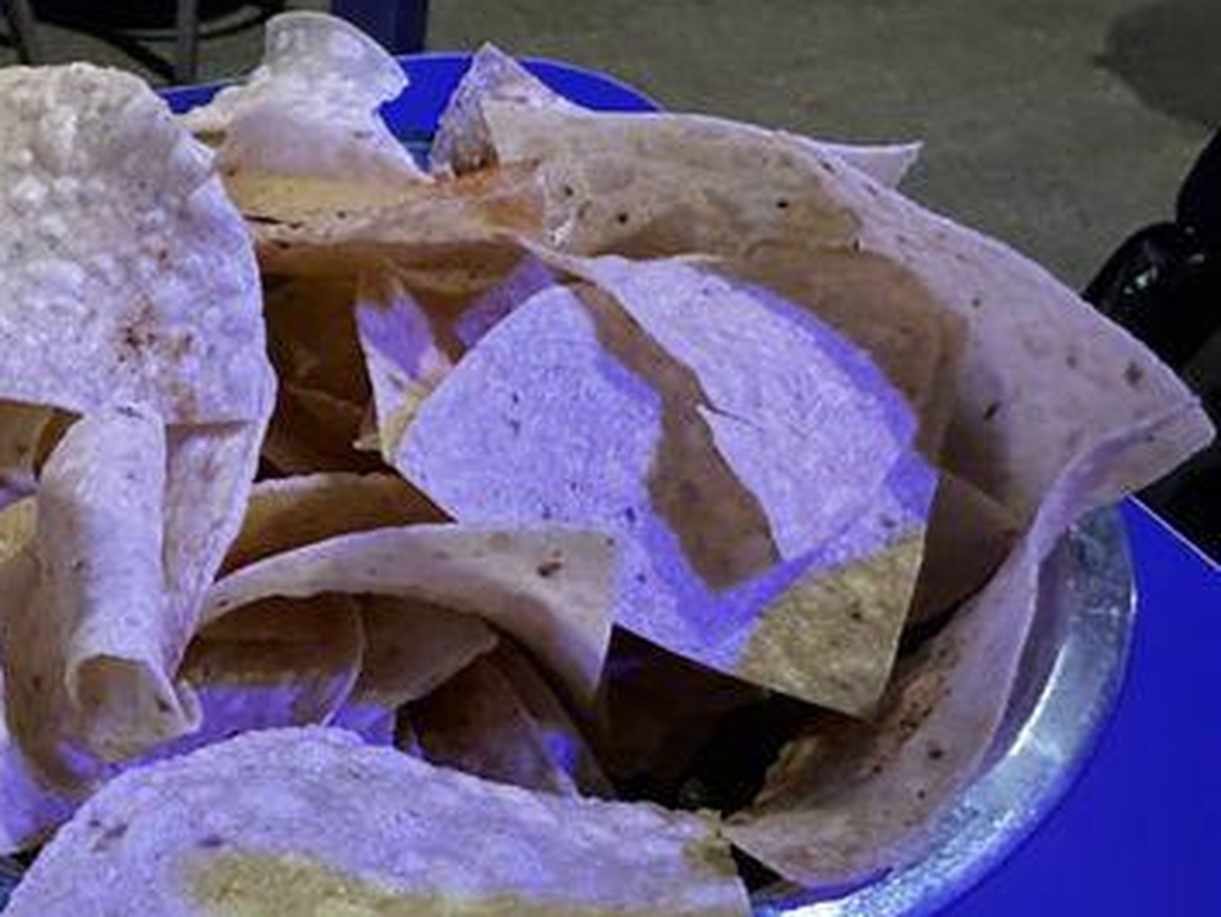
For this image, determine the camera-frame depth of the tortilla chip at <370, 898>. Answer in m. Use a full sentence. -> The camera sees the tortilla chip at <370, 898> at a depth of 0.317m.
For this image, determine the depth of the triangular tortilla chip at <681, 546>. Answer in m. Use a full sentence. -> The camera sees the triangular tortilla chip at <681, 546> at a depth of 0.372m.
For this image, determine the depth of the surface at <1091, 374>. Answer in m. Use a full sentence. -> The camera sees the surface at <1091, 374> at a depth of 0.352m.
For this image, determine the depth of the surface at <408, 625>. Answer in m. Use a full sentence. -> The camera sees the surface at <408, 625> at a depth of 0.370m.
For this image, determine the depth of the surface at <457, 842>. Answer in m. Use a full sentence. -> The camera sees the surface at <457, 842> at a depth of 0.322m.
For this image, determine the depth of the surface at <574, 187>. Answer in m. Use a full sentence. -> The camera sees the surface at <574, 187> at a depth of 0.407m.
